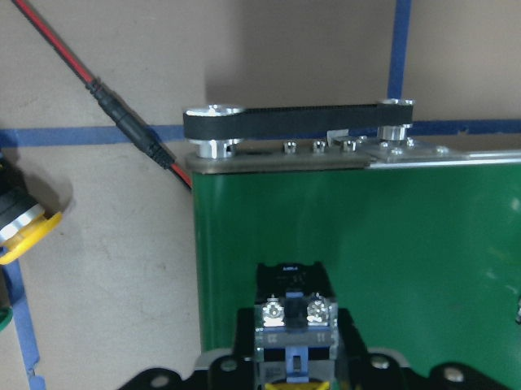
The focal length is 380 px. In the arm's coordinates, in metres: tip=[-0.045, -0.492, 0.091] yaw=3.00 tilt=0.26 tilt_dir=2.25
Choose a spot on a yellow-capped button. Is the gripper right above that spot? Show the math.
Yellow-capped button: pixel (292, 312)
Going straight down, the gripper lands at: (291, 331)
Error right in the picture ≈ -0.004 m
Error up in the picture ≈ 0.024 m
Picture right, in the arm's axes = (cos(yaw), sin(yaw)) = (cos(3.00), sin(3.00)) = (-0.990, 0.141)
Picture up, in the arm's axes = (-sin(yaw), cos(yaw)) = (-0.141, -0.990)
Move = error right · picture right + error up · picture up = -0.004 · (-0.990, 0.141) + 0.024 · (-0.141, -0.990) = (0.001, -0.024) m
New position = tip + move = (-0.045, -0.492) + (0.001, -0.024) = (-0.044, -0.516) m
Distance to move = √(0.001² + (-0.024)²) = 0.024 m
Lined up (within 0.02 m)? 0.024 ≥ 0.02, so no
